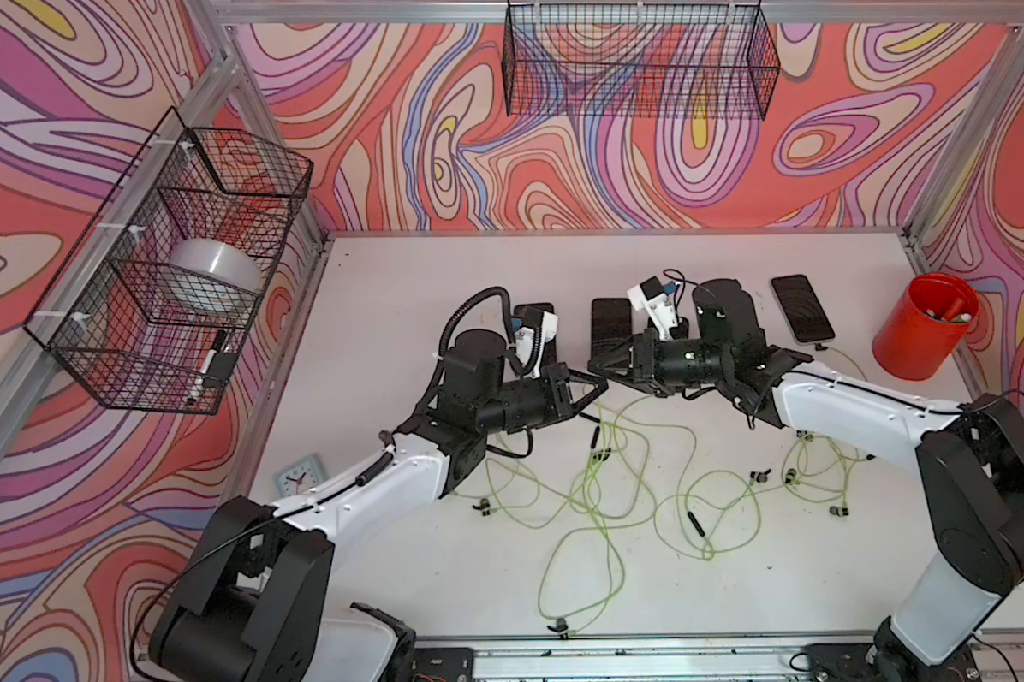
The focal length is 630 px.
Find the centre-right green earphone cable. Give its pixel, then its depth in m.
(685, 493), 0.899 m
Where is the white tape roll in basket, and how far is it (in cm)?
(222, 260), 75.3 cm
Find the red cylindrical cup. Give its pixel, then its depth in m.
(934, 312), 1.013 m
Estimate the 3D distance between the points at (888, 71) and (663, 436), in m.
0.69
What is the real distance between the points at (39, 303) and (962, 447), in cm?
82.2
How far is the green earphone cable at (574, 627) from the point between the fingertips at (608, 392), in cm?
29.9
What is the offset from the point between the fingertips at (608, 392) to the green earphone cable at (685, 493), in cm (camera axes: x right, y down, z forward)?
11.3, 15.8, 8.5
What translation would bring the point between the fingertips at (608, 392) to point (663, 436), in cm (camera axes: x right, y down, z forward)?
8.9, 9.0, 14.2
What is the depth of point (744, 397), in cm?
67.5
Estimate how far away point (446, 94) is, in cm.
104.3
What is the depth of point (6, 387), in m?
0.58
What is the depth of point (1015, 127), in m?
1.00
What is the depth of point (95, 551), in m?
0.71
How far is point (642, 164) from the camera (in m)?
1.16
